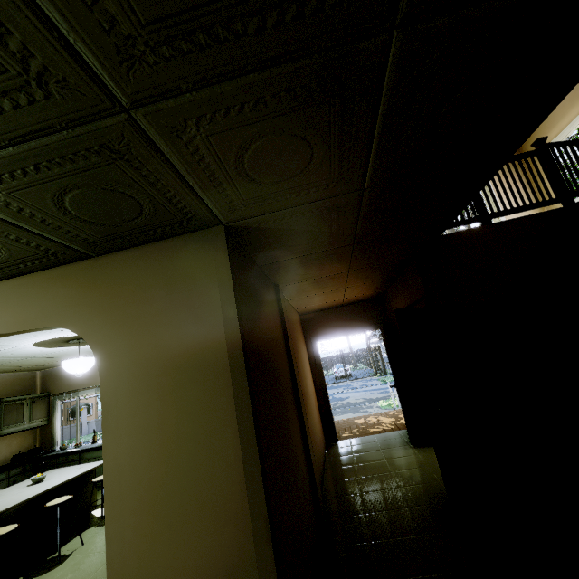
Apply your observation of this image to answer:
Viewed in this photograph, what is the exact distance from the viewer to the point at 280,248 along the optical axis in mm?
2674

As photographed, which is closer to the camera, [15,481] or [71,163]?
[71,163]

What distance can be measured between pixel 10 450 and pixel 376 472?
25.8 ft

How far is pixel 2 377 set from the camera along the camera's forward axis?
6.62m

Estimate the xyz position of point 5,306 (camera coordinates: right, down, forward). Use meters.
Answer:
(-2.14, 0.13, 2.18)

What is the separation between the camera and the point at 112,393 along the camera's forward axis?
1910mm

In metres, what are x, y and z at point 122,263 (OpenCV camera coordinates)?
(-1.22, -0.19, 2.11)

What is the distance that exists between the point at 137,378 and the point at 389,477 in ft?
12.5

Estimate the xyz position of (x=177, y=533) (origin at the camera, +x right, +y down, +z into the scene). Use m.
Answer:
(-0.64, 1.41, 1.67)

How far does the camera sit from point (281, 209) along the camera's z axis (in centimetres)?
201

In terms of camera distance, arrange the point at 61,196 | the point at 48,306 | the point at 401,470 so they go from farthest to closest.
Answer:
the point at 401,470
the point at 48,306
the point at 61,196

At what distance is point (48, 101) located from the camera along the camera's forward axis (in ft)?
3.30

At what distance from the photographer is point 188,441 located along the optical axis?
1.77m

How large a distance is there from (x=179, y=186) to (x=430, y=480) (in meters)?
4.41

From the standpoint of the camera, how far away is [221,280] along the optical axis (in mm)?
1968

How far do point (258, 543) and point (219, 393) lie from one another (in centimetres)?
83

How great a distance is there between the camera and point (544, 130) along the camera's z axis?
6109 mm

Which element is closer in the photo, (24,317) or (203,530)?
(203,530)

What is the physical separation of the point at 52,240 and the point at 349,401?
1735cm

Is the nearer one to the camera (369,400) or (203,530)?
(203,530)

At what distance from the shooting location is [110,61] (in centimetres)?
92

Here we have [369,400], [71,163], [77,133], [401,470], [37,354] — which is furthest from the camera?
[369,400]

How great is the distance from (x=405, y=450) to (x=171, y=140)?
5.52m
